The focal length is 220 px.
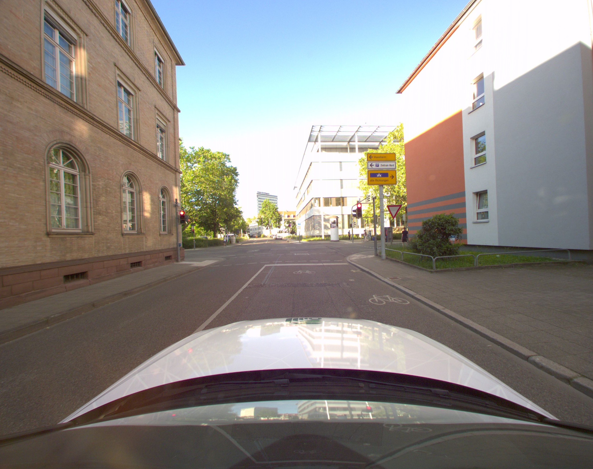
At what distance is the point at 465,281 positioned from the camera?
6.11 meters

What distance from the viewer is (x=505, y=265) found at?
24.6 ft

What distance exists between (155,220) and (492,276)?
1466 cm

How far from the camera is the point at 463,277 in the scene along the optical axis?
6525mm

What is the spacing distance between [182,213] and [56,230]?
7.26 meters

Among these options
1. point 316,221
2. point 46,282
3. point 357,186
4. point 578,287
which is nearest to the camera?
point 578,287

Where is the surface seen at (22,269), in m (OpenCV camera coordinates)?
(-7.07, 0.91, 5.65)

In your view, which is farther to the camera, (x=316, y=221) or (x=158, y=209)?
(x=316, y=221)

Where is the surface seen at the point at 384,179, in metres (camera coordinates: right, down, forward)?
(4.23, -2.66, 11.15)

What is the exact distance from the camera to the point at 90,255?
7759mm

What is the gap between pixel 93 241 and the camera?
311 inches

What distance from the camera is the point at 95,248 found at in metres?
8.00

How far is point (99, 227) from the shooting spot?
8169 mm

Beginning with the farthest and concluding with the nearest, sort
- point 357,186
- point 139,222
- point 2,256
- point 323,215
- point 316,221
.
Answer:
point 316,221
point 323,215
point 357,186
point 139,222
point 2,256

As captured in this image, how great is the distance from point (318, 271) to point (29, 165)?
9.21m

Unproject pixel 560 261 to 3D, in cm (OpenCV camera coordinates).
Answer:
(868, 92, 742)

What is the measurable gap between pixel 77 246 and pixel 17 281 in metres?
2.00

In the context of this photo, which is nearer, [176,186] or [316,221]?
[176,186]

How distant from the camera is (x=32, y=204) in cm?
598

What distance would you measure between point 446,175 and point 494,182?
10.1 feet

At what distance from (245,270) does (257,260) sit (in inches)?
138

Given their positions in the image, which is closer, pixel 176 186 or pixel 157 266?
pixel 157 266

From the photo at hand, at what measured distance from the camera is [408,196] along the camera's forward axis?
17.0m
